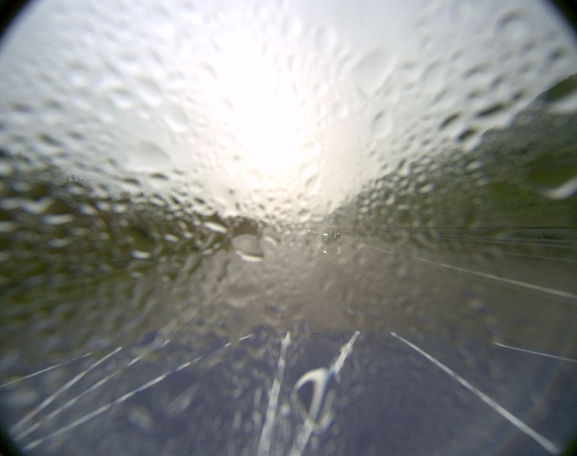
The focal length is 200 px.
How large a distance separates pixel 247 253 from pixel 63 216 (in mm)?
10382

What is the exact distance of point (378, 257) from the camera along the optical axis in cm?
999

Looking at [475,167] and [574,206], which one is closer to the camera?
[574,206]

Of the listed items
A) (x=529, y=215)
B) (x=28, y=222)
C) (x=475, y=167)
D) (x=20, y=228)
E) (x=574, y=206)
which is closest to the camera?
(x=20, y=228)

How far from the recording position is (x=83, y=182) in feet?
45.4

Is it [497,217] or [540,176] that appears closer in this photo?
[497,217]

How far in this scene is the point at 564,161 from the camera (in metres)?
40.0

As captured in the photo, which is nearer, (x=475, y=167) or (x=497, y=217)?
(x=497, y=217)

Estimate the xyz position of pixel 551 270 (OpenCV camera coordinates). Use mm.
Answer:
(10623, 1644, 8232)

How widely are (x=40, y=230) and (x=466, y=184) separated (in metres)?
88.8

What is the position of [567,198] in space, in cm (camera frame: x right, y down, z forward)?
(3573, -410, 2606)

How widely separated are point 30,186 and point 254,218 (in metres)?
57.2

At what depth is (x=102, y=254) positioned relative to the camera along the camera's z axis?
10010mm

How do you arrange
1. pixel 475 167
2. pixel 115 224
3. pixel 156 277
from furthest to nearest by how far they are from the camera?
pixel 475 167 > pixel 115 224 > pixel 156 277

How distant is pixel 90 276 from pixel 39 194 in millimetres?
9777

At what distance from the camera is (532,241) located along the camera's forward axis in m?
10.2

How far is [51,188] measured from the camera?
11.1 m

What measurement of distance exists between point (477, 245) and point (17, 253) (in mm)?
21232

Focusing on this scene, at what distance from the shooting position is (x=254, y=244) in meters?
21.8

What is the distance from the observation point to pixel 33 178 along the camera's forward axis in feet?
35.3

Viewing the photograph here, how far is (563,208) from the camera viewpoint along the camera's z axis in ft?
85.6

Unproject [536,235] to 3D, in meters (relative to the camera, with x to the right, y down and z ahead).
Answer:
(10.61, 0.23, 8.71)

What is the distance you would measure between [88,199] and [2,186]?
3.99 m
